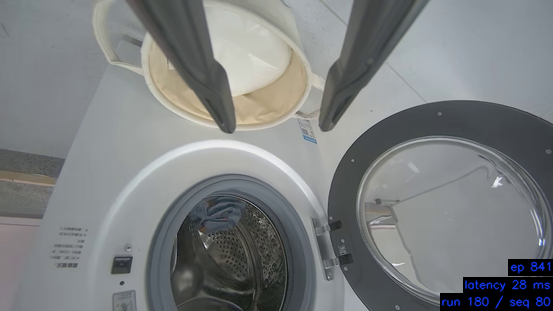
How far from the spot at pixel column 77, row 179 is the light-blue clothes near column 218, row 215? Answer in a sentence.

A straight line from the light-blue clothes near column 218, row 215 to the spot at pixel column 77, row 179 would be 28.8 cm long.

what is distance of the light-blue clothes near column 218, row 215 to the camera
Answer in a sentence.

In camera coordinates, the light-blue clothes near column 218, row 215 has a depth of 51.4 cm.

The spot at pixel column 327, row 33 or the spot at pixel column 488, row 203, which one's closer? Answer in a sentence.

Of the spot at pixel column 488, row 203 and the spot at pixel column 327, row 33, the lower depth value goes to the spot at pixel column 488, row 203.

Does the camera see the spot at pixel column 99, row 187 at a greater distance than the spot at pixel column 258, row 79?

no

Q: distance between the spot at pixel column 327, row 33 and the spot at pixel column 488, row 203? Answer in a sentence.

A straight line from the spot at pixel column 327, row 33 to the spot at pixel column 488, row 203 would be 50.6 cm long.

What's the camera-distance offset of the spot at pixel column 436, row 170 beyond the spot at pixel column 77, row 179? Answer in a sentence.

Taking the spot at pixel column 77, row 179 as the reference, the spot at pixel column 436, row 170 is farther away by 12.0 cm.

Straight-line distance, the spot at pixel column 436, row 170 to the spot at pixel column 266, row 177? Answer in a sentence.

The direct distance between the spot at pixel column 436, row 170 and the spot at pixel column 266, row 177 works out to 36.3 cm.

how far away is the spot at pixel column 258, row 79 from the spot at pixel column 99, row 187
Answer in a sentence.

Taking depth into account, the spot at pixel column 99, row 187 and the spot at pixel column 258, row 79 are 37.9 cm apart.

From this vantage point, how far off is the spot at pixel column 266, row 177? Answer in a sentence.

In camera coordinates, the spot at pixel column 266, row 177 has a depth of 54.0 cm.

